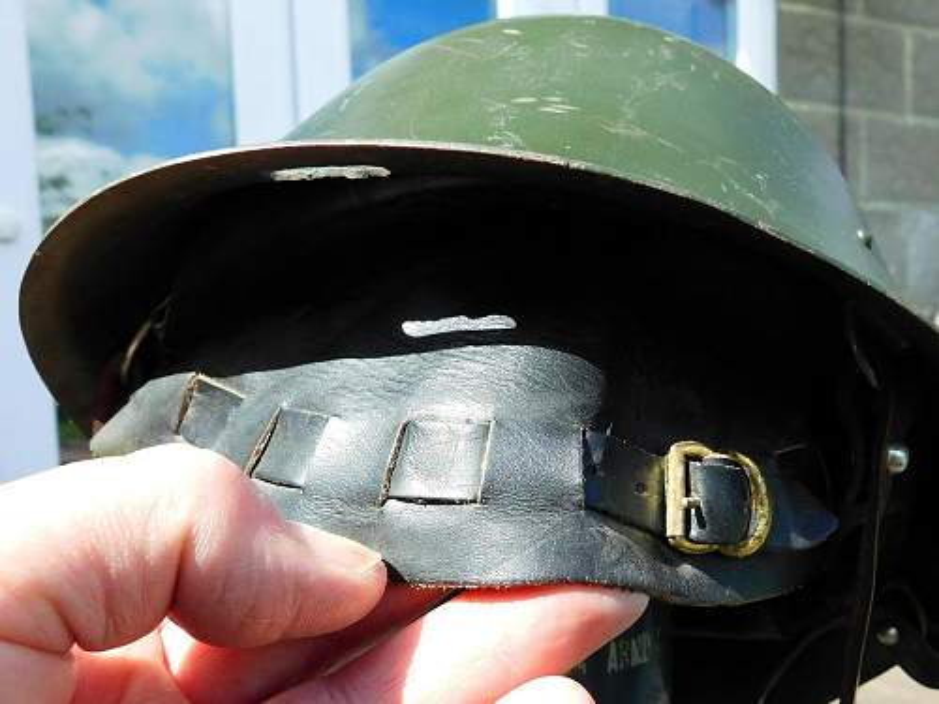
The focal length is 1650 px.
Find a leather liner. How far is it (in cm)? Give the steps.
Position in the image: (464, 470)
Edges: (132, 397), (819, 554)
Span in the image = sqrt((819 - 132)^2 + (554 - 397)^2) = 705 px
Real span ≈ 13.1 cm
Distance from the camera = focal length * real span / span in the image = 1650 * 13.1 / 705 = 30.7 cm
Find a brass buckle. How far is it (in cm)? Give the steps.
Position in the image: (690, 502)
Edges: (665, 468), (765, 541)
Span in the image = sqrt((765 - 665)^2 + (541 - 468)^2) = 124 px
Real span ≈ 2.3 cm
Distance from the camera = focal length * real span / span in the image = 1650 * 2.3 / 124 = 30.6 cm
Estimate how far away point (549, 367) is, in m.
0.311
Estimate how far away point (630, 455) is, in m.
0.309
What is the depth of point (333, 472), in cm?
30.7
